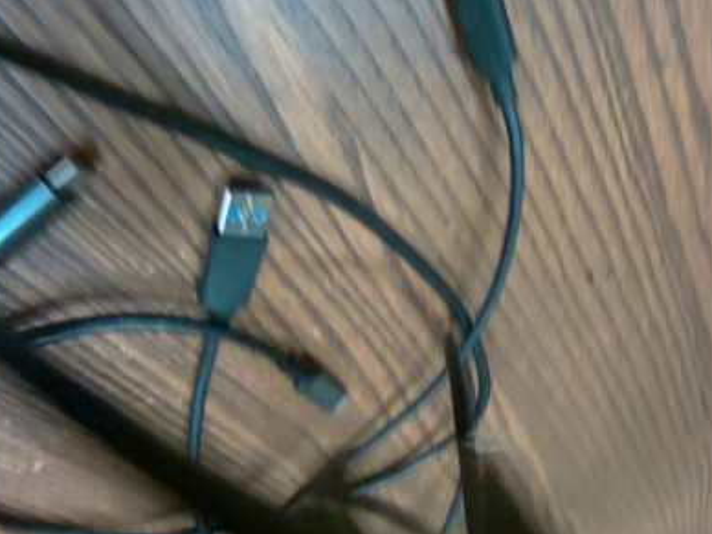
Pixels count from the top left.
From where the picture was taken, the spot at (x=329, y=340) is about 20.5 centimetres away.
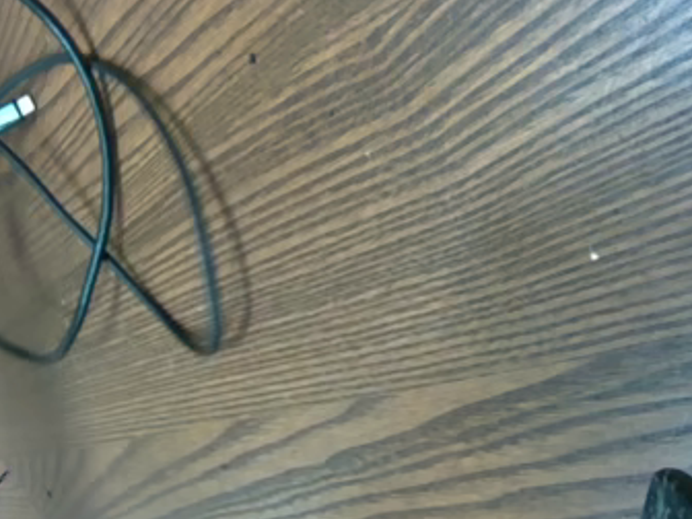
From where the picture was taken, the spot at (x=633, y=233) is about 13.9 centimetres away.
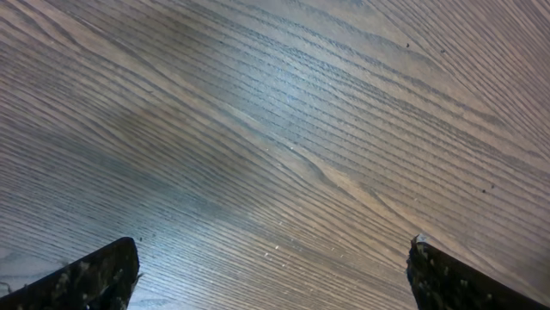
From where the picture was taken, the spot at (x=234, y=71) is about 20.1 centimetres away.
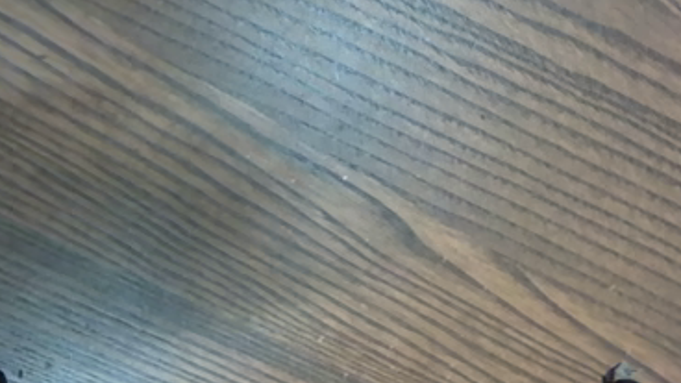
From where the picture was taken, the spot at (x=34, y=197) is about 19.6 centimetres away.
